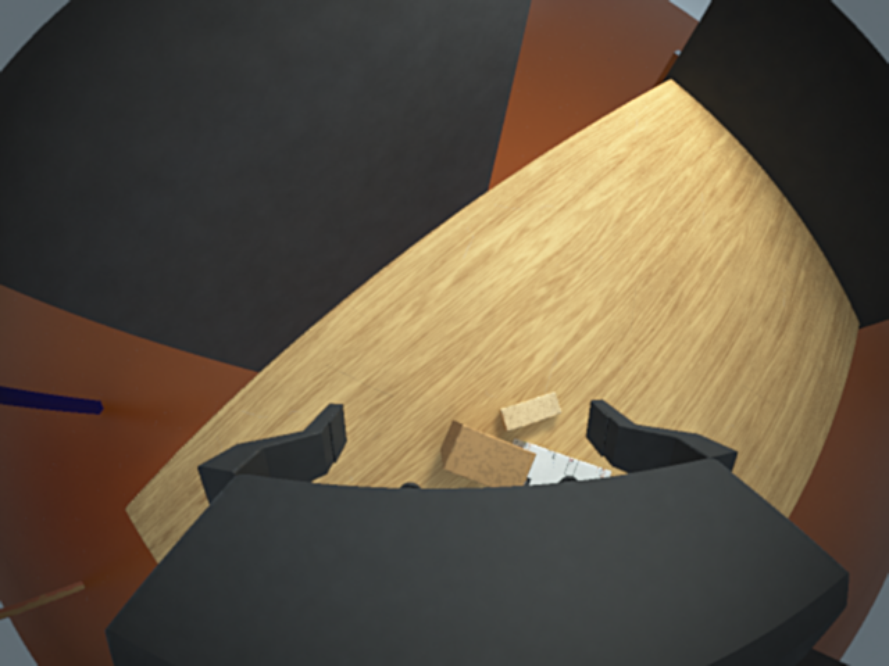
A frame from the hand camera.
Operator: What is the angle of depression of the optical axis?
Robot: about 77 degrees
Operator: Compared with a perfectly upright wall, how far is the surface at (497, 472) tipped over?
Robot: about 90 degrees
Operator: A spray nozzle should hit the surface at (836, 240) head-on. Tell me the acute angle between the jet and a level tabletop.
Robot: about 0 degrees
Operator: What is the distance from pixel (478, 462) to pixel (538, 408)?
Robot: about 126 mm
